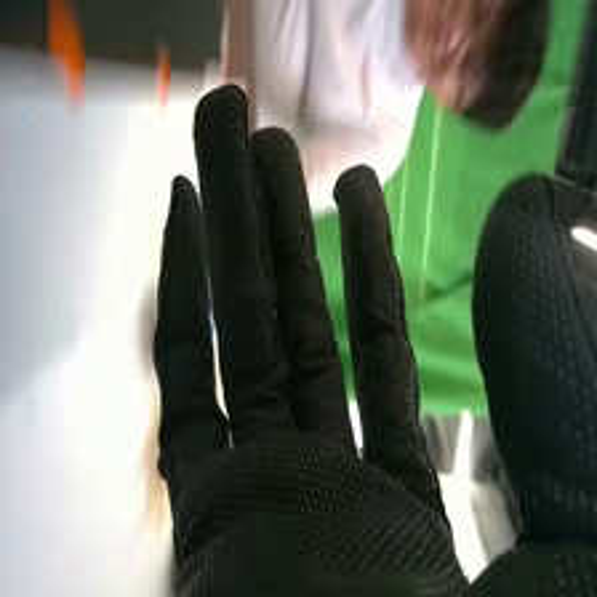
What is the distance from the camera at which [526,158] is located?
1422 millimetres

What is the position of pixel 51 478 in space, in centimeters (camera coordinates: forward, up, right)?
(15.6, -5.3, -13.0)

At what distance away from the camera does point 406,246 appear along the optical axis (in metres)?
1.52

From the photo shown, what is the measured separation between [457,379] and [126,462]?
1679 millimetres

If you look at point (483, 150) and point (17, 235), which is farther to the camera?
point (483, 150)

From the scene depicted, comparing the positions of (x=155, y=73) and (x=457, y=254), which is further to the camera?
(x=457, y=254)

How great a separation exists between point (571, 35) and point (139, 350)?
1871mm

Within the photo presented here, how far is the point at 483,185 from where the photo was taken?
145.6 cm

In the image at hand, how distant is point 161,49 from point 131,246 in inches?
3.64

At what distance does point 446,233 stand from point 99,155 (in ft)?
5.15

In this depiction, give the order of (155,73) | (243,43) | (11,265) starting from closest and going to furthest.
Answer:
(11,265), (155,73), (243,43)

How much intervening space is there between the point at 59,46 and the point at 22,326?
8.0 centimetres

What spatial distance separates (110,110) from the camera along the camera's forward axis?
0.19 metres

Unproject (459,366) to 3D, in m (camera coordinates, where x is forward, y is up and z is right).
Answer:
(1.574, -0.207, 0.831)

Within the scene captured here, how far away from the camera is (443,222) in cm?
149.3

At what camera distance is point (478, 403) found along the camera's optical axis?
1590 millimetres

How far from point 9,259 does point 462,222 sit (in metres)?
1.65

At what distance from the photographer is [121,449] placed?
206 mm

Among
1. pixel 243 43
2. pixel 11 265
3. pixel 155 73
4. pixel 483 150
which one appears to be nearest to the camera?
pixel 11 265

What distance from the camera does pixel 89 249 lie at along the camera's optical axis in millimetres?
174

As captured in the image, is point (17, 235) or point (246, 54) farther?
point (246, 54)

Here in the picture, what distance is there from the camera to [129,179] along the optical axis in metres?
0.20

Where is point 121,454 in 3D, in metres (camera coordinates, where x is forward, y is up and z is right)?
(0.207, -0.062, -0.125)
